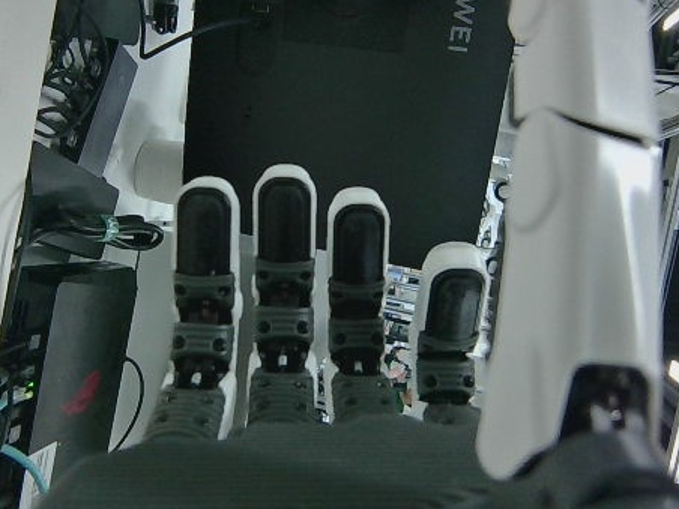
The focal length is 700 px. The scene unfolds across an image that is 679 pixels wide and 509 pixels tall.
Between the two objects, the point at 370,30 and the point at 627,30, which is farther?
the point at 370,30

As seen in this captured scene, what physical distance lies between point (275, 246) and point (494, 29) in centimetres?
50.2

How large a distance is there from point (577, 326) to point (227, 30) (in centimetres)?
66.7

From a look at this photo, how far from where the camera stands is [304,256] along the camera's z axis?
0.199m

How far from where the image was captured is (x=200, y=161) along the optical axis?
73.6 centimetres

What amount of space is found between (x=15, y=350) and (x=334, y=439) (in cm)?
58.1

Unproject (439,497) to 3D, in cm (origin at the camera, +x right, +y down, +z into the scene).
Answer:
(1.2, 2.9, 8.6)

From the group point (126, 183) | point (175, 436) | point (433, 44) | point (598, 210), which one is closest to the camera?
point (598, 210)

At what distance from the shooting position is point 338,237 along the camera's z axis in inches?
7.69

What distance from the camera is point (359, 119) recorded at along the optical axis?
67.3 cm

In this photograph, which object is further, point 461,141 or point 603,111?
point 461,141

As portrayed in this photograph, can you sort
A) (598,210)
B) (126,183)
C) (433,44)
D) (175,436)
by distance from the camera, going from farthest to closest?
1. (126,183)
2. (433,44)
3. (175,436)
4. (598,210)

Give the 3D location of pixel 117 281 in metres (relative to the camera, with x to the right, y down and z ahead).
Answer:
(-0.244, 0.030, 0.756)

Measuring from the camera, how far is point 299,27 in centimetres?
66.7

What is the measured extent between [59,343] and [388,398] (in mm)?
545

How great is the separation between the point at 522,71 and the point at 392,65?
579 millimetres

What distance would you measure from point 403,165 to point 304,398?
508 millimetres

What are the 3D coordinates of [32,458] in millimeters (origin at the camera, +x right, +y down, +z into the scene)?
(-293, 196, 654)

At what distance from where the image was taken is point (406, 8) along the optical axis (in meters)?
0.639

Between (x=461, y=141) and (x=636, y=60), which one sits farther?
(x=461, y=141)

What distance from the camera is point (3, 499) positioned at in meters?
0.628

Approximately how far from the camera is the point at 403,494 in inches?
3.39

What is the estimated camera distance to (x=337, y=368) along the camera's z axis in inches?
8.19
